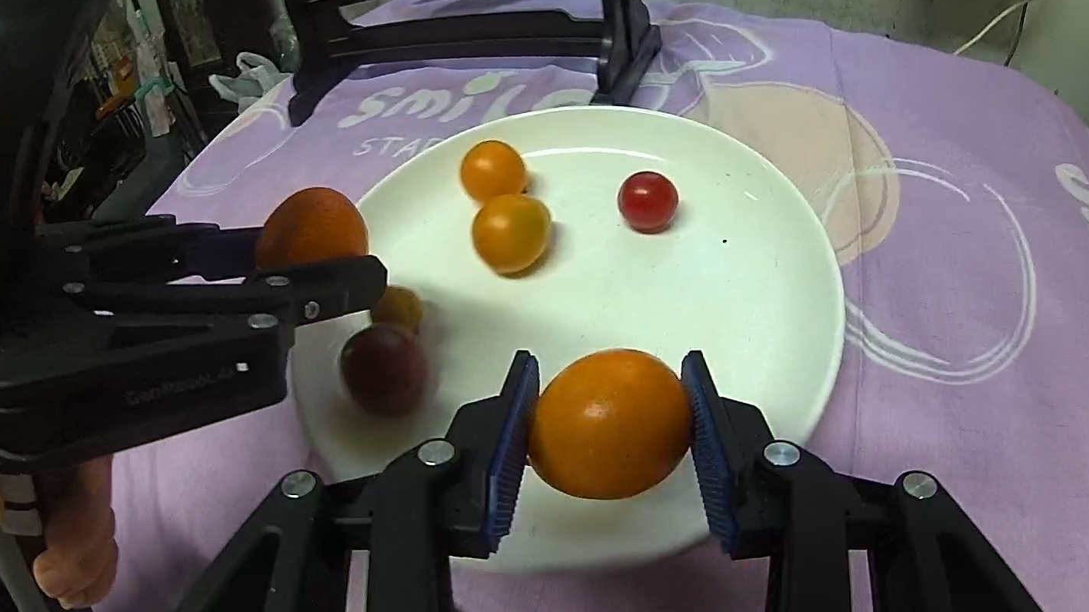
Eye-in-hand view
To reach the cherry tomato at 647,201 starting at the dark plum, which would be the wrong way to move in the image, right or left?
left
Which side of the cherry tomato at 647,201, right or left in the camera view, faces away from the dark plum?
right
Zoomed in at the top of this image and scrolling down, which of the cherry tomato at 647,201 or the dark plum comes into view first?
the cherry tomato
